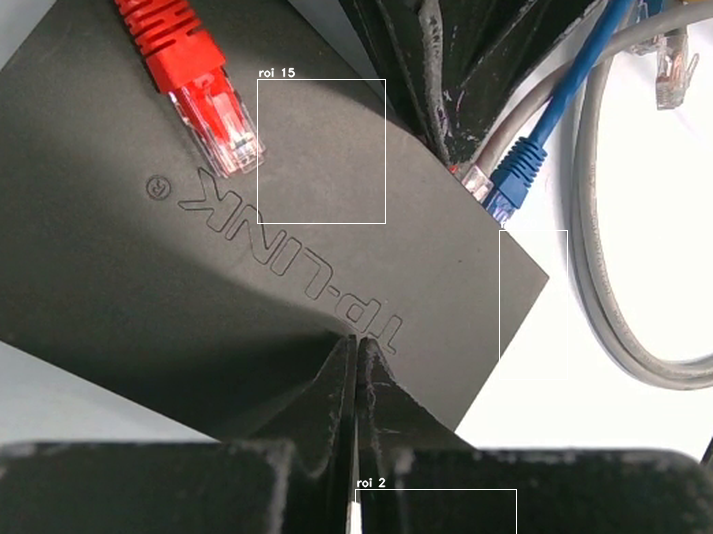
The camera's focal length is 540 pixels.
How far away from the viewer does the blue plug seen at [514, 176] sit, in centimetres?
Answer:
17.4 cm, roughly.
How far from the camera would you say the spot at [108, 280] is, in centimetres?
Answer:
That's 11.3 cm.
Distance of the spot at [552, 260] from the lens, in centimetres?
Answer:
Around 21.9 cm.
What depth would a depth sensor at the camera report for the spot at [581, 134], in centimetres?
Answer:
Maybe 20.7 cm.
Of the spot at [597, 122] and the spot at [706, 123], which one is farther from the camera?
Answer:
It's the spot at [706, 123].
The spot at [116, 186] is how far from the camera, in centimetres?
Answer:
11.2 cm, roughly.
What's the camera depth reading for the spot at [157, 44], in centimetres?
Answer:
I'd say 10.3 cm.
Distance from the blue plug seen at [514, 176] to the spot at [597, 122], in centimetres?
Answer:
Best guess: 6.0 cm.
